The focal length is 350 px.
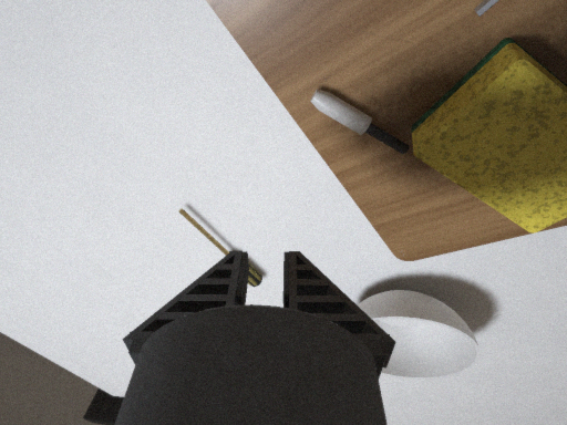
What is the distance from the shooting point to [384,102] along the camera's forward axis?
20.0 centimetres

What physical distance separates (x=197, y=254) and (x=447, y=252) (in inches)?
8.92

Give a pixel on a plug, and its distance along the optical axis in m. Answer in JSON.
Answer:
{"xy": [354, 118], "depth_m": 0.199}

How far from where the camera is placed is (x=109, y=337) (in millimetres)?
571

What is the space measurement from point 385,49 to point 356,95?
0.029 meters

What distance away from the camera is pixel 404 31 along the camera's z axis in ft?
0.565

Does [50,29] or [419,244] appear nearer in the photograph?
[50,29]

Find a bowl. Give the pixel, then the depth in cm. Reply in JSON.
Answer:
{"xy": [422, 339], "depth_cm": 35.2}

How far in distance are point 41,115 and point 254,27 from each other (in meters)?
0.181

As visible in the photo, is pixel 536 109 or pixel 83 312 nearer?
pixel 536 109

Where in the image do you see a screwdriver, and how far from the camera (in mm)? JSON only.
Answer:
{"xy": [254, 272], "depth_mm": 336}

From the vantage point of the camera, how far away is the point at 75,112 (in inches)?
9.82

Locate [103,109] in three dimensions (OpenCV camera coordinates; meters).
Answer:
(-0.125, -0.072, 0.243)

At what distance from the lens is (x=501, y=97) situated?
0.158 metres

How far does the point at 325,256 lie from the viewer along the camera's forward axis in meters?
0.310

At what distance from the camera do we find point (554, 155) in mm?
172

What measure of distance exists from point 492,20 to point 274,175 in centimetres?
15.2

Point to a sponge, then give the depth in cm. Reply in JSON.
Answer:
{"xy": [503, 136], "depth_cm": 17.1}

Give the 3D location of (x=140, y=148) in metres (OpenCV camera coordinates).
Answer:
(-0.107, -0.048, 0.262)

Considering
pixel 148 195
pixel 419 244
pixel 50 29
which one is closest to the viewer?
pixel 50 29

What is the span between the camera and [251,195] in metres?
0.274
